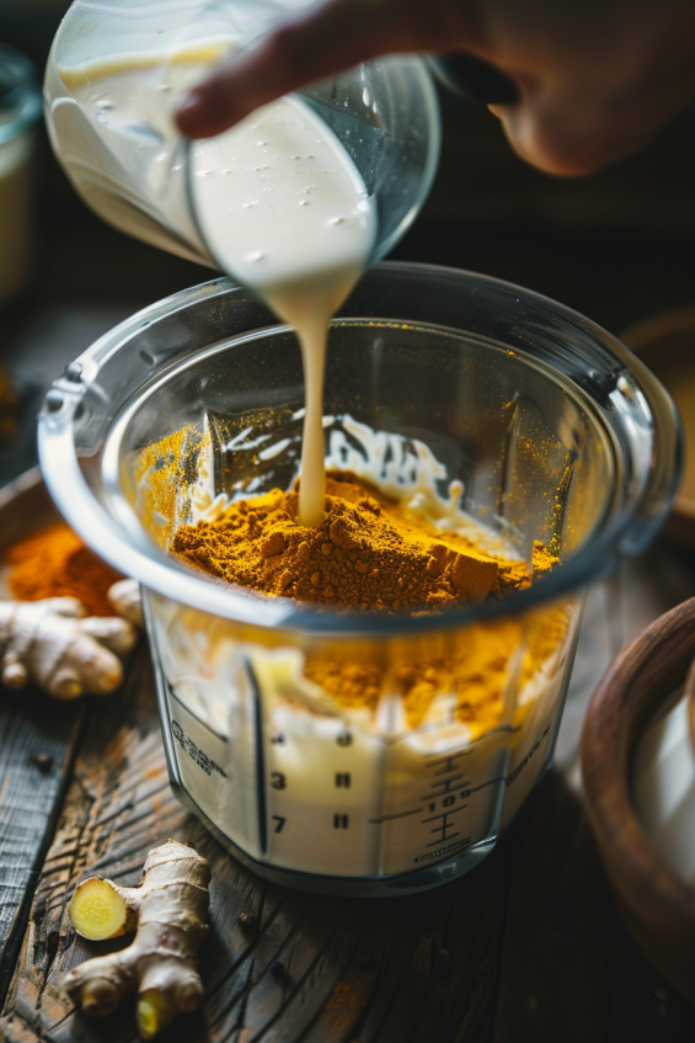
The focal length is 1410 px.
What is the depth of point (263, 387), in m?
0.403
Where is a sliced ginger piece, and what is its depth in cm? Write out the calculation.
Location: (100, 910)
Edges: (79, 885), (119, 936)
Size in the image = √((119 - 79)² + (936 - 885)²) = 65 px
Physical size ≈ 1.6 cm
Distance from the camera = focal length · physical size / size in the image = 1410 · 1.6 / 65 = 34.7 cm
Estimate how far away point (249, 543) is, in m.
0.381
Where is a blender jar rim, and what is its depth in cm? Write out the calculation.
Location: (348, 622)
Edges: (48, 484), (673, 484)
Size in the image = 673 - 48 = 625 px
Physical size ≈ 13.8 cm
Distance from the camera = focal length · physical size / size in the image = 1410 · 13.8 / 625 = 31.1 cm
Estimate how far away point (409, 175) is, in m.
0.342
